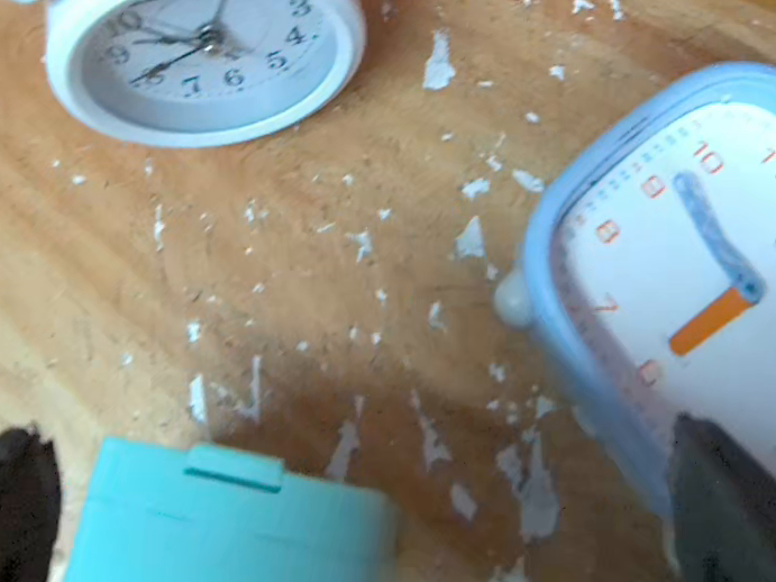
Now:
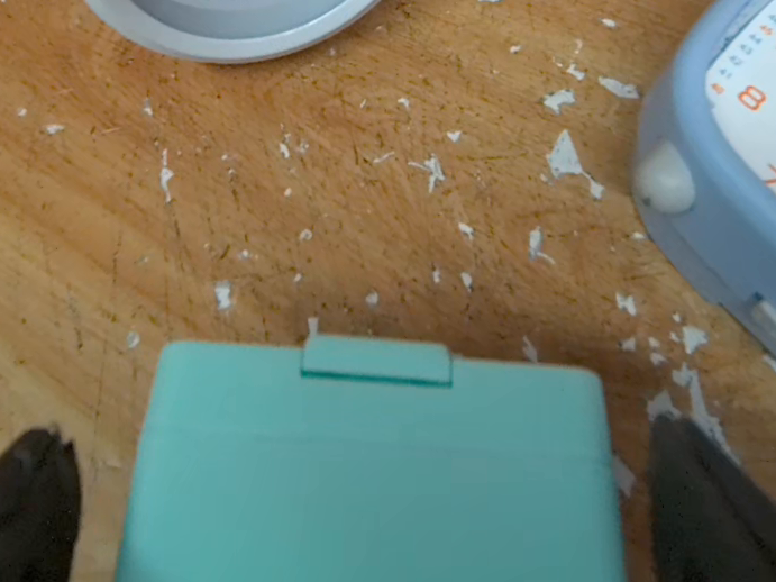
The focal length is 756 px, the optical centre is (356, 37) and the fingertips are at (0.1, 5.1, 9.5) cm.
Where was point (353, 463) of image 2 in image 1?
[209, 539]
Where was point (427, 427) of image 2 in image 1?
[258, 520]
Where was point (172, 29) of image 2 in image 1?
[152, 130]
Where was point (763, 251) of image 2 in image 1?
[570, 375]
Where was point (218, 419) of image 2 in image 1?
[128, 493]
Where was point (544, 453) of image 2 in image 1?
[331, 550]
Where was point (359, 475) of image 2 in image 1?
[211, 548]
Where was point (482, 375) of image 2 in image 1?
[301, 487]
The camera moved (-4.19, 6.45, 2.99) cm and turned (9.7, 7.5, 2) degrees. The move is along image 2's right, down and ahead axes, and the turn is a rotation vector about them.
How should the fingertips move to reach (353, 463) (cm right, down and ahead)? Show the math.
Match in image 1: (209, 539)
Lens distortion: small, but non-square pixels can throw off triangulation
Depth by eye ≈ 9.3 cm
Right of the camera ≈ 0.0 cm
Down from the camera ≈ 4.9 cm
From the fingertips = (right, down, depth) - fingertips = (0.0, 4.9, 9.3) - (0.1, 5.1, 9.5) = (-0.1, -0.2, -0.2) cm
Between the fingers? yes
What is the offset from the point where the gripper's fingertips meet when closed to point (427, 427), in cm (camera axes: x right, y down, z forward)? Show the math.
Match in image 1: (258, 520)
Lens distortion: small, but non-square pixels can throw off triangulation
Depth by eye ≈ 9.5 cm
Right of the camera ≈ 0.9 cm
Down from the camera ≈ 4.6 cm
From the fingertips = (right, down, depth) - fingertips = (0.9, 4.6, 9.5) - (0.1, 5.1, 9.5) = (0.8, -0.5, 0.0) cm
Between the fingers? yes
